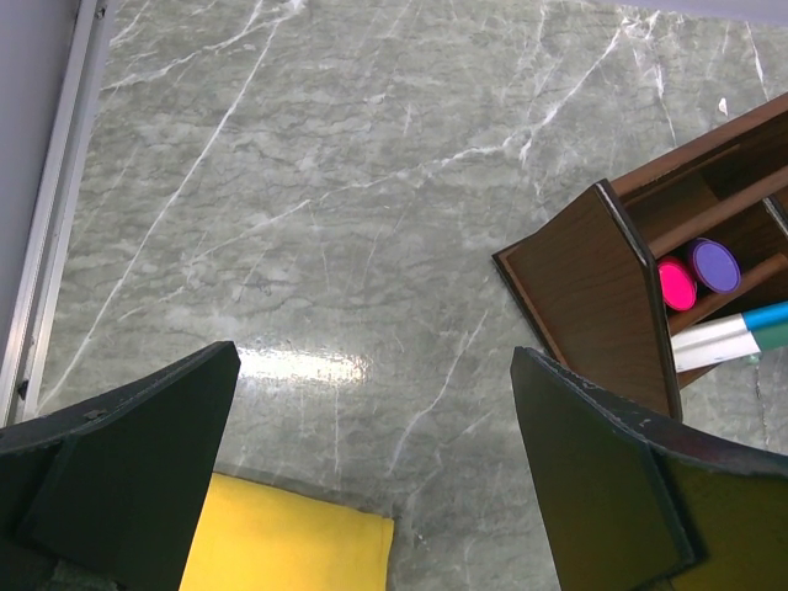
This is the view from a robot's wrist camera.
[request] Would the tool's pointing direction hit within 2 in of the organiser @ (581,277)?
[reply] no
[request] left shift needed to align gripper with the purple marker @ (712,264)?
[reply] no
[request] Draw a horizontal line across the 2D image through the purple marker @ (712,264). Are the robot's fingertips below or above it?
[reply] below
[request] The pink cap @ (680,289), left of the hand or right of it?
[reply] right
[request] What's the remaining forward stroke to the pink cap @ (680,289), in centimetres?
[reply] approx. 8 cm
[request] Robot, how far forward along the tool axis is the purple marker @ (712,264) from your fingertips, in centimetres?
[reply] approx. 7 cm
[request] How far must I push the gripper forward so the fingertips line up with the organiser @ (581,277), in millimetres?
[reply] approx. 97 mm
